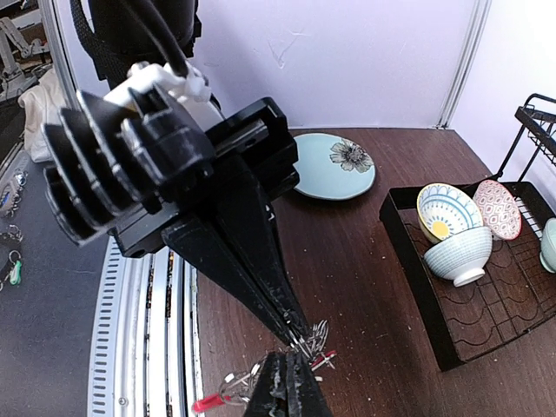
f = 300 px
Input: Please give distance of the spot at <378, 153> from the spot at <197, 219>. Measure in inches. No need to be exact.
Output: 23
Input: Please give distance of the spot at <130, 382> from the spot at <244, 196>. Measure in inches. No need to be exact.
Output: 13
Input: Please give distance of the spot at <266, 365> from the spot at <149, 340>. Measure in inches. No need to be exact.
Output: 13
